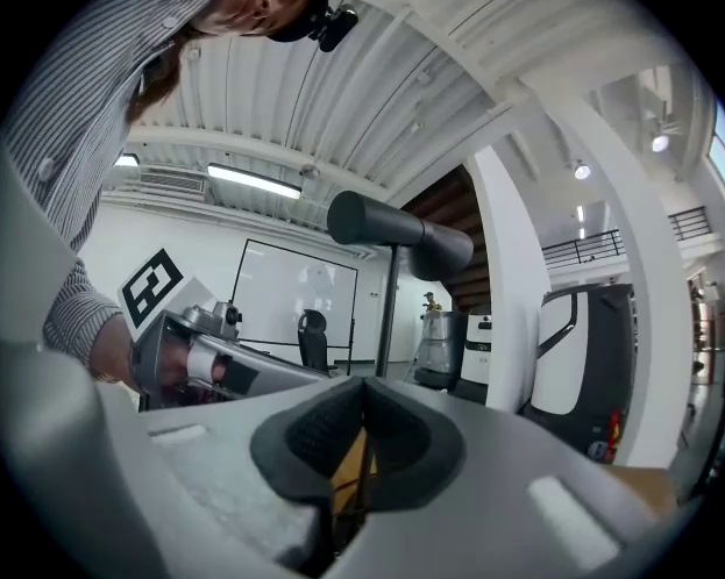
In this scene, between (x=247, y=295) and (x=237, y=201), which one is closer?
(x=247, y=295)

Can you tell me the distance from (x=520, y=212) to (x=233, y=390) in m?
3.148

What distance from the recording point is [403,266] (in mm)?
4287

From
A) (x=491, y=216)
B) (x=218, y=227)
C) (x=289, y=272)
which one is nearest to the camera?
(x=491, y=216)

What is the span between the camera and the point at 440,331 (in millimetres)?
2237

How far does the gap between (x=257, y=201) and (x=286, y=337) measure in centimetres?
254.7

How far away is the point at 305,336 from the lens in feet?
4.300

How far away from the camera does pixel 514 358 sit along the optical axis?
98.4 centimetres

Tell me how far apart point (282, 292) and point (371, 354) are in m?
2.651

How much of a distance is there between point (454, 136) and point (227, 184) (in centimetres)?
316.1

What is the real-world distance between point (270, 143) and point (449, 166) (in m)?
1.999

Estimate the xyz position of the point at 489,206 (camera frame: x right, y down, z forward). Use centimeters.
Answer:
(99.3, -65.8, 112.8)

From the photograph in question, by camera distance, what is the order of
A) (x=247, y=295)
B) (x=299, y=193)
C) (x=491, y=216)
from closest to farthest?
(x=491, y=216) → (x=247, y=295) → (x=299, y=193)

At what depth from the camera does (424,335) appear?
247.1 cm

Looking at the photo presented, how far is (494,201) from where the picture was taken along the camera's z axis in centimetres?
118.6

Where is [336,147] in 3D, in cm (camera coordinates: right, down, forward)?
(-29.5, -160.8, 166.4)

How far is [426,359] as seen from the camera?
7.722 ft

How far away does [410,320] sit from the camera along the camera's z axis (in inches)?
164.43

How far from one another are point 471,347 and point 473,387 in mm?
437

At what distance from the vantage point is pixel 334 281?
1.926 m

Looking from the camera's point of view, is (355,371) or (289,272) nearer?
(289,272)

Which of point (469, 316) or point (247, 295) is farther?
point (469, 316)

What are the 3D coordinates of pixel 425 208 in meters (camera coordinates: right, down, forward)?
(0.861, -1.118, 2.224)
